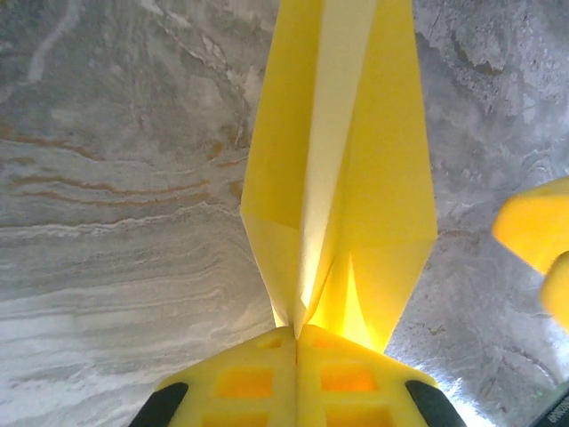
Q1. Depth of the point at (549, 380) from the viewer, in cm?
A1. Approx. 28.6 cm

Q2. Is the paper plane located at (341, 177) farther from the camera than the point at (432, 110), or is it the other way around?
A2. The point at (432, 110)

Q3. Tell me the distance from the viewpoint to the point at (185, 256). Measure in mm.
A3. Approx. 96 mm

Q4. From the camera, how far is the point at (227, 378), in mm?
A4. Approx. 69 mm

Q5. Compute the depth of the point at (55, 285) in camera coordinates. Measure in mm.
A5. Approx. 81 mm

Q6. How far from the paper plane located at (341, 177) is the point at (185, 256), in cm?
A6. Approx. 4.8 cm

